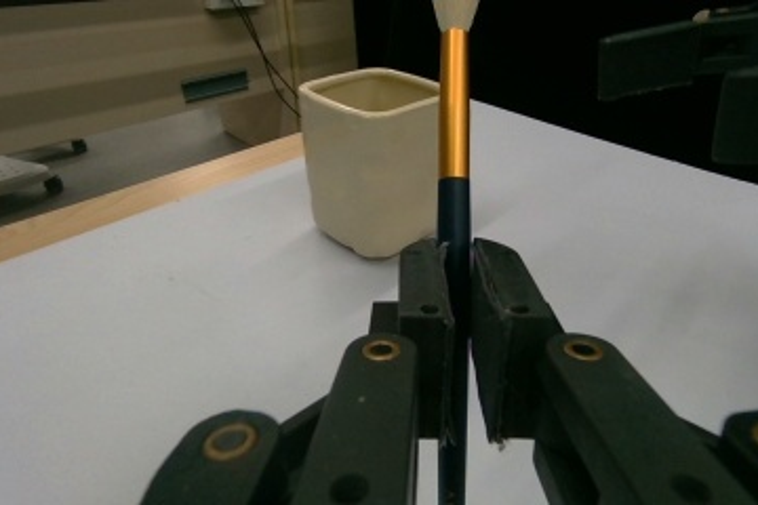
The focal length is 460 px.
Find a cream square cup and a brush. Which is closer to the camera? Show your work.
Cream square cup: pixel (380, 215), depth ~ 29.4 cm
Brush: pixel (455, 175), depth ~ 9.8 cm
Comparison: 9.8 < 29.4
Closer: brush
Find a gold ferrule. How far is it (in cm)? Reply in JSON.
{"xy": [453, 57], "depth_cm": 10.3}
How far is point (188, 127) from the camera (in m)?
2.049
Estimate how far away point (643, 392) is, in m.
0.052
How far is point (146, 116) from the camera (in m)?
1.287
